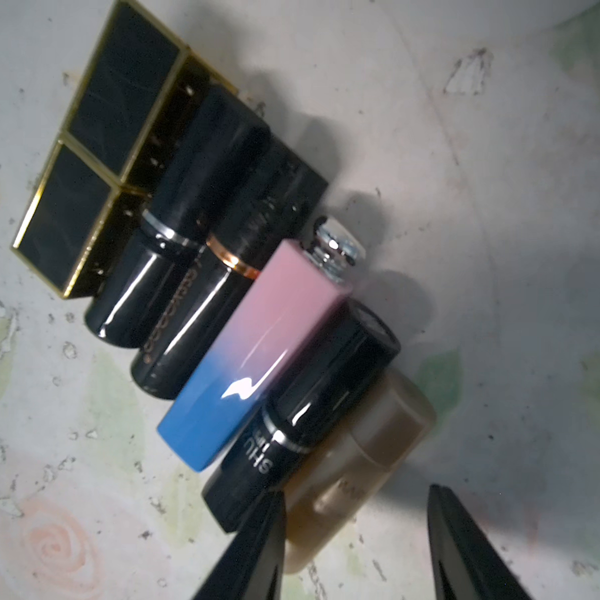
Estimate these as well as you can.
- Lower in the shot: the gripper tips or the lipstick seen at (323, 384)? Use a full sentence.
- In the shot, the gripper tips appear lower than the lipstick seen at (323, 384).
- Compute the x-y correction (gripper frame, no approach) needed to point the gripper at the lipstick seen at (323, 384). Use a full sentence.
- The sideways and vertical offset from the gripper's axis to the lipstick seen at (323, 384) is 0.8 centimeters left and 3.1 centimeters up.
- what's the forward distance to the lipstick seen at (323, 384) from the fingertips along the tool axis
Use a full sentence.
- In the gripper's forward direction, the gap from the tips to the lipstick seen at (323, 384) measures 1.0 centimeters.
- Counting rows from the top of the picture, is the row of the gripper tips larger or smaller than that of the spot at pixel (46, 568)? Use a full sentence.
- The row number is smaller for the gripper tips.
